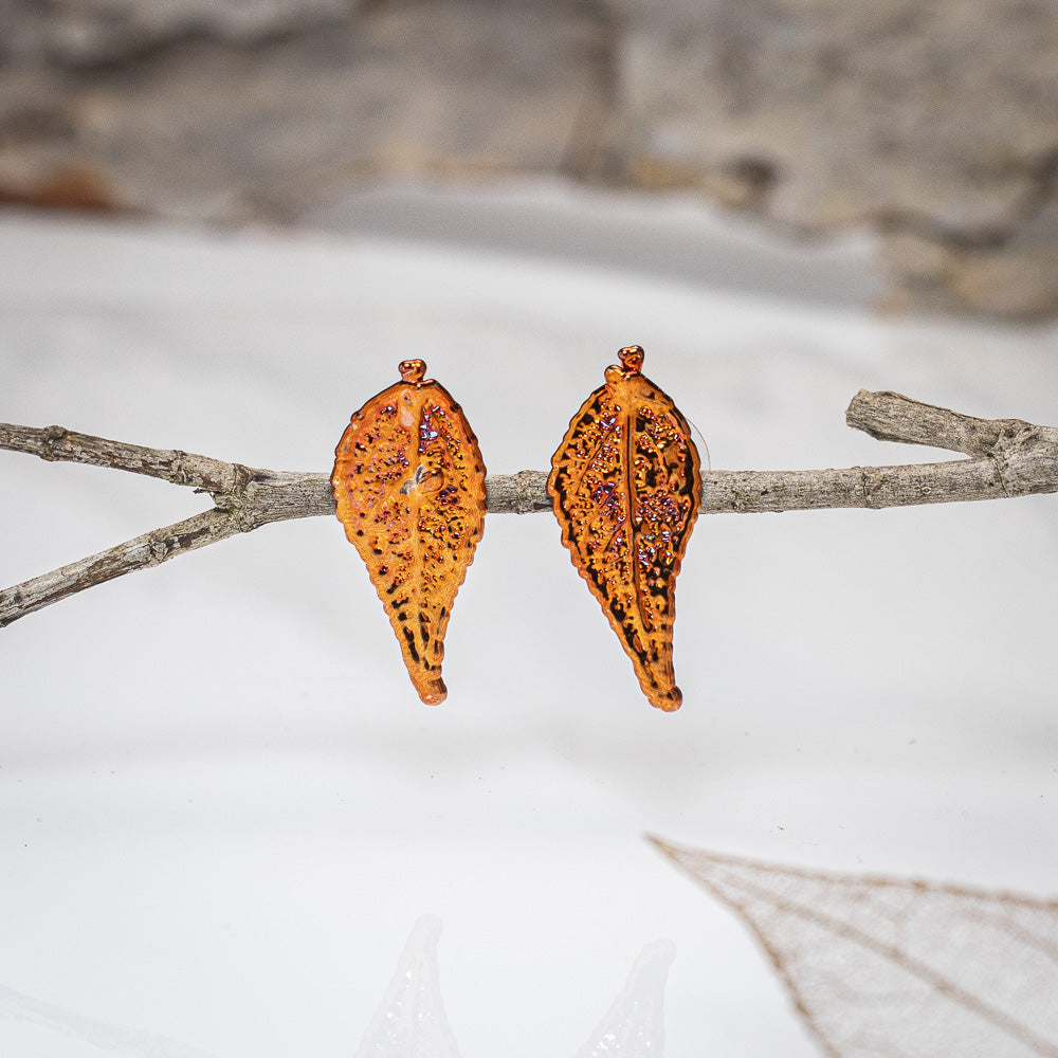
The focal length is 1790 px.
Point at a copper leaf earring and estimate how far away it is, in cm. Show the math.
Position in the image: (630, 513)
Opposite edges: (620, 351), (652, 704)
Apparent span = sqrt((652 - 620)**2 + (704 - 351)**2) = 354 px
Real span ~ 3.5 cm
Distance = focal length * real span / apparent span = 1790 * 3.5 / 354 = 17.7 cm
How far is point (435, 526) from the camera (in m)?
0.179
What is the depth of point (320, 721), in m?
0.196
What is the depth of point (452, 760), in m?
0.191
